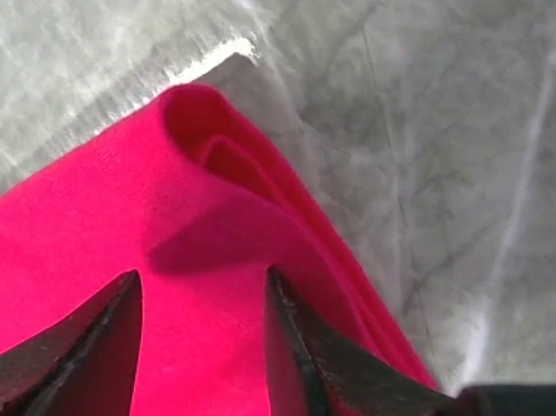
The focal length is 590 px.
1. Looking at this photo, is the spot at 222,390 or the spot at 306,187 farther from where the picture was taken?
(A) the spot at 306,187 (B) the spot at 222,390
B
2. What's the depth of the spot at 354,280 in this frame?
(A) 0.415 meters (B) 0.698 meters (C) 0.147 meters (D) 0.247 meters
C
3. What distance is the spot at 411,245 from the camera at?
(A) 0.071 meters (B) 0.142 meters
B
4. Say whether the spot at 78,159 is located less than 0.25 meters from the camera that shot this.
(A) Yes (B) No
A
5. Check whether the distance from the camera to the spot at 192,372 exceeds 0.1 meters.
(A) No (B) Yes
B
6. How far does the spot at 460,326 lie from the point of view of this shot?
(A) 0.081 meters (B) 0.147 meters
B
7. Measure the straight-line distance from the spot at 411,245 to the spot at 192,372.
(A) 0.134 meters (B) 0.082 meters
B
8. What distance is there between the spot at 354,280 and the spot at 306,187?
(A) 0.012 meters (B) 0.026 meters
B
